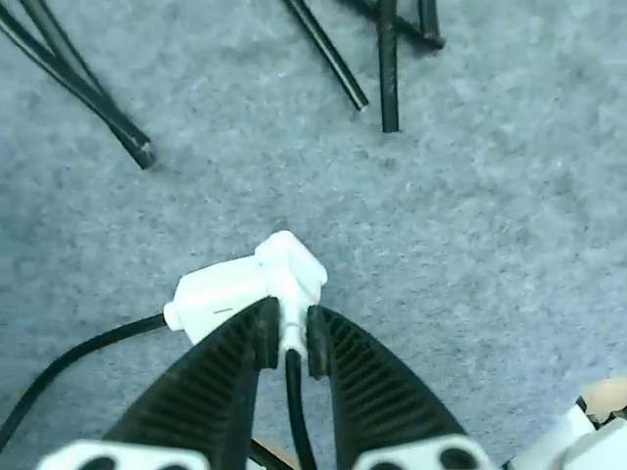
State how much farther from the camera the white two-prong plug at (x=250, y=286) is than the point at (x=372, y=411).
A: 3 cm
B: 6 cm
C: 10 cm
D: 2 cm
B
State how much farther from the camera the point at (x=215, y=162) is than the point at (x=328, y=358).
A: 4 cm
B: 6 cm
A
State how much farther from the camera the point at (x=531, y=375) is than the point at (x=555, y=79).
A: 4 cm
B: 7 cm
C: 2 cm
B
